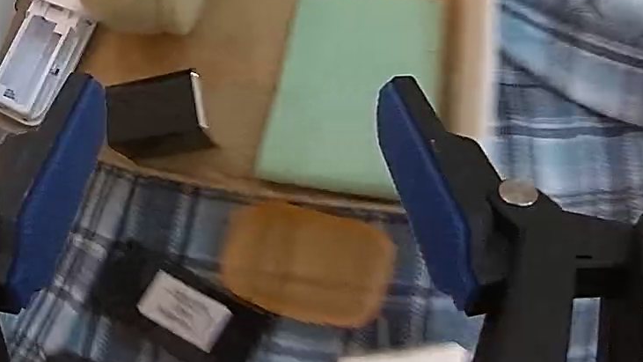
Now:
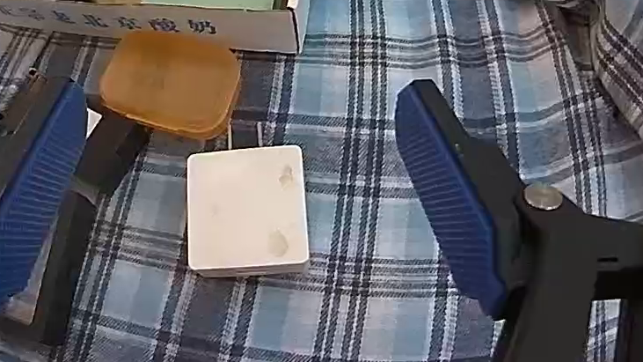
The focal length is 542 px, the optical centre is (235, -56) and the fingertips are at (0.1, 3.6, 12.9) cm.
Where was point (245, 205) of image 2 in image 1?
out of view
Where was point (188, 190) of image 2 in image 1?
out of view
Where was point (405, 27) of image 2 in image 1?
[557, 180]
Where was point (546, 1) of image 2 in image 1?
out of view
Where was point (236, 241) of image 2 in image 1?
out of view
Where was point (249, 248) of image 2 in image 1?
out of view
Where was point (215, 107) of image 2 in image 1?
[359, 293]
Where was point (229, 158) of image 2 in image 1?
out of view
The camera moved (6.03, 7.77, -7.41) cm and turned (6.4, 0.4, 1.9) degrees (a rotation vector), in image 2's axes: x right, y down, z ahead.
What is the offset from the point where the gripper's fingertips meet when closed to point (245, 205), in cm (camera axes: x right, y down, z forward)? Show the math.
In image 1: out of view, so can't triangulate
Depth ≈ 18.5 cm
Right of the camera ≈ 0.4 cm
Down from the camera ≈ 9.7 cm
From the fingertips = (right, down, depth) - fingertips = (0.4, 9.7, 18.5) - (0.1, 3.6, 12.9) = (0.3, 6.1, 5.6) cm
Would the fingertips close on that exact spot? no
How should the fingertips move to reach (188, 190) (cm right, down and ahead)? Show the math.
In image 1: out of view, so can't triangulate
Depth ≈ 19.4 cm
Right of the camera ≈ -1.8 cm
Down from the camera ≈ 9.5 cm
From the fingertips = (right, down, depth) - fingertips = (-1.8, 9.5, 19.4) - (0.1, 3.6, 12.9) = (-1.9, 5.9, 6.5) cm
Would the fingertips close on that exact spot? no
